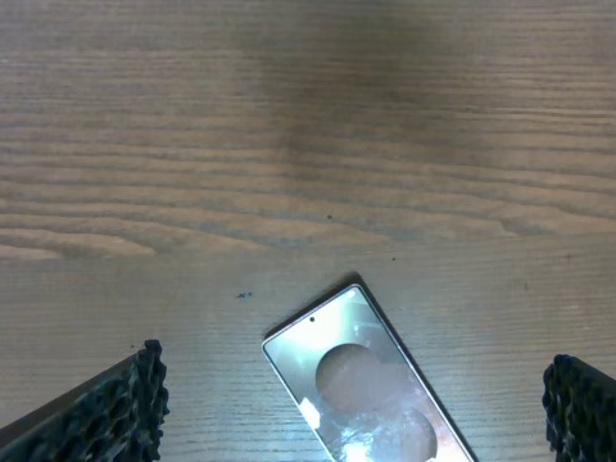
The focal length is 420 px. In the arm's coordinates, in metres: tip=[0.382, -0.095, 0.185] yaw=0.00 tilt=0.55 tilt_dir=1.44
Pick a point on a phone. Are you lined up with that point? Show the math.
Phone: at (371, 410)
Spot straight below the gripper: (342, 307)
Gap right in the picture ≈ 0.021 m
Gap up in the picture ≈ -0.068 m
Picture right, in the arm's axes = (cos(yaw), sin(yaw)) = (cos(0.00), sin(0.00)) = (1.000, 0.000)
Picture up, in the arm's axes = (-sin(yaw), cos(yaw)) = (0.000, 1.000)
Move = gap right * picture right + gap up * picture up = 0.021 * (1.000, 0.000) + (-0.068) * (0.000, 1.000) = (0.021, -0.068) m
Goal = tip + move = (0.382, -0.095) + (0.021, -0.068) = (0.403, -0.163) m
Length of the move = sqrt(0.021^2 + (-0.068)^2) = 0.071 m
Lined up (within 0.02 m)? 0.071 >= 0.02, so no
